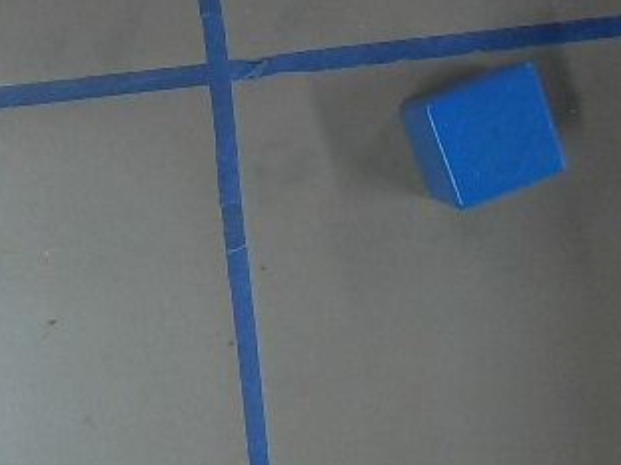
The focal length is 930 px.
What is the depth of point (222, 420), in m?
0.466
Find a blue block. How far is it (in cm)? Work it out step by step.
Pixel: (482, 134)
Edges: (419, 160), (549, 117)
Apparent size = √((549 - 419)² + (160 - 117)²) = 137 px
True size ≈ 5.9 cm
Depth = focal length · true size / apparent size = 930 · 5.9 / 137 = 40.1 cm
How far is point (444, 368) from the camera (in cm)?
46.5
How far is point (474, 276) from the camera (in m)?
0.457
